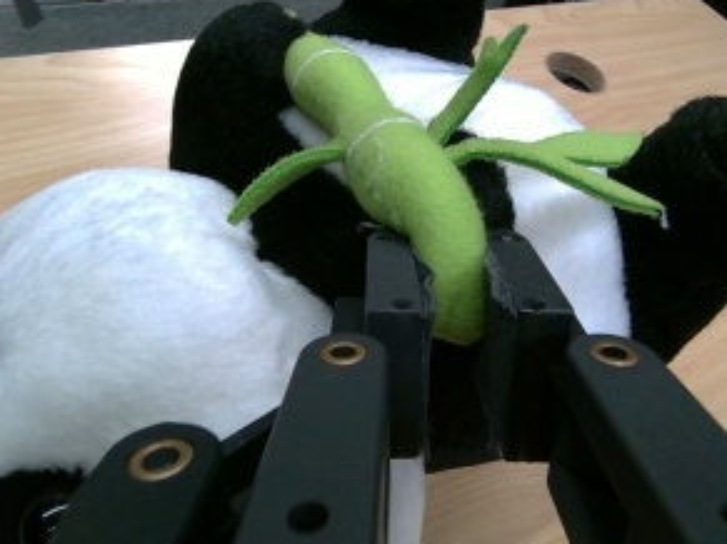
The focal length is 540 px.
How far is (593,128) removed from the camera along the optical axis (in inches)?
14.27

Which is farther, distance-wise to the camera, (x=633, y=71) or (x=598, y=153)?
(x=633, y=71)

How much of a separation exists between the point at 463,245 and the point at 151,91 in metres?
0.264

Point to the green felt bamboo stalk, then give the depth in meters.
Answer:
(398, 175), 0.093 meters

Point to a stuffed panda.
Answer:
(108, 300)

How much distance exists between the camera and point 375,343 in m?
0.072

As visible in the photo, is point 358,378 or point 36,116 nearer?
point 358,378

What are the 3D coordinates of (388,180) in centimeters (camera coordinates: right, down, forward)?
(0.4, -1.6, 9.4)

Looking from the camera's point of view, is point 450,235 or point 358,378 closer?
point 358,378

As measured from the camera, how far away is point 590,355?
70 millimetres

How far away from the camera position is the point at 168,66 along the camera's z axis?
1.022 feet

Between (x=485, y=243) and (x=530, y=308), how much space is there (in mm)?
20

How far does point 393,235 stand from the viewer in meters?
0.097

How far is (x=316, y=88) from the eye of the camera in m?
0.113

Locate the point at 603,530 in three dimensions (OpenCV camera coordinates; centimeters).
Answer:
(3.0, 3.2, 6.6)

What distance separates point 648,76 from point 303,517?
47.1 cm

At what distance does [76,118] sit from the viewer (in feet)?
0.908

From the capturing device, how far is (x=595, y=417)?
63 millimetres

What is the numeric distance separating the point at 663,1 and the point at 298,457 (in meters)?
0.612
